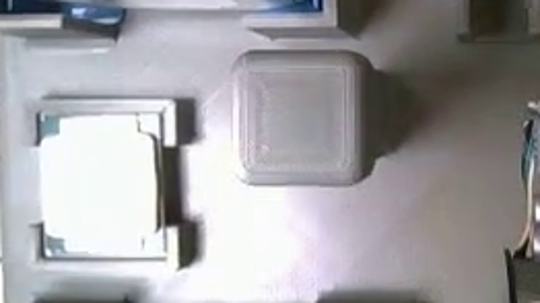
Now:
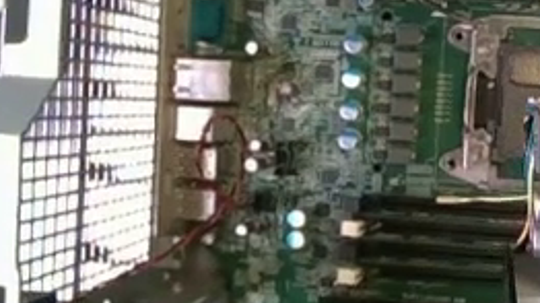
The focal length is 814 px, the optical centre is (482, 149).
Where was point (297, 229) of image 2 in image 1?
out of view
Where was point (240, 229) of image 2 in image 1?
out of view
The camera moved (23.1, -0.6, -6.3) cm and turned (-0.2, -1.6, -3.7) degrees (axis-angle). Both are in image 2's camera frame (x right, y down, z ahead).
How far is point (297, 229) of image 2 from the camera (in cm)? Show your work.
Same point in image 1: out of view, so can't triangulate
Depth ≈ 35.9 cm
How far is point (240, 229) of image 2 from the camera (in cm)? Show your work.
Same point in image 1: out of view, so can't triangulate
Depth ≈ 35.1 cm
